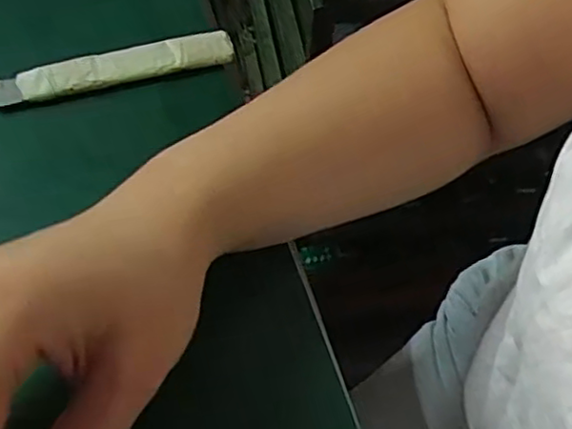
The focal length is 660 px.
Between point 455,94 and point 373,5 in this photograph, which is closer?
point 455,94

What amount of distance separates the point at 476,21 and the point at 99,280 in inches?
9.14

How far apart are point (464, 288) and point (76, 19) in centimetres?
35.7

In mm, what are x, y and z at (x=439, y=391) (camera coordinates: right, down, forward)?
(101, 117, 438)

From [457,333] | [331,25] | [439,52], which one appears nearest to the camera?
[439,52]

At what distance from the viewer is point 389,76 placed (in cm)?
32.5

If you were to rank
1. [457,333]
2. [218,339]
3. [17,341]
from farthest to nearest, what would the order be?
[457,333], [218,339], [17,341]

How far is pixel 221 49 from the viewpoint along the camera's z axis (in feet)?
1.22

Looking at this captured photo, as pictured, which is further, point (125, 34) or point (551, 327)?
point (125, 34)

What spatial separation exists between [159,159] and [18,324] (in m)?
0.10

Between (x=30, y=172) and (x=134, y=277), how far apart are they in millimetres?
143

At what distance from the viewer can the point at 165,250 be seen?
21.1cm

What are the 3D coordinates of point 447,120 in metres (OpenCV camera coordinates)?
(0.081, -0.047, 0.335)

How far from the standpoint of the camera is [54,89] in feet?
1.11

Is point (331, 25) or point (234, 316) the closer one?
point (234, 316)

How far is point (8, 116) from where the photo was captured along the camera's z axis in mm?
331

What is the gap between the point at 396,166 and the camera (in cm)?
31.5

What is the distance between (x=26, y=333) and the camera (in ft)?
0.57

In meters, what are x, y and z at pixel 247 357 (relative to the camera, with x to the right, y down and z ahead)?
(-0.017, 0.065, 0.297)

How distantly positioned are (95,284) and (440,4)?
0.24 m

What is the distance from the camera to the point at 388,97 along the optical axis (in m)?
0.32

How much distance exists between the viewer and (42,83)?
337mm

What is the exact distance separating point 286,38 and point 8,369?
2.006 feet
